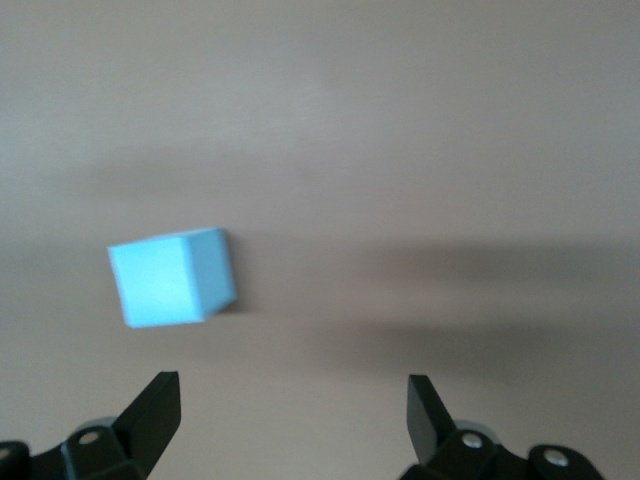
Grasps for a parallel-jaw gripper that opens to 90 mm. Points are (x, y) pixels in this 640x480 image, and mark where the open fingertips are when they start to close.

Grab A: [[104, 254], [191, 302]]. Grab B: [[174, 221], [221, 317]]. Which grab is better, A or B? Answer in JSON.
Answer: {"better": "B", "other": "finger_hits_object"}

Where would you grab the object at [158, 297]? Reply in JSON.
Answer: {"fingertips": [[142, 227], [221, 316]]}

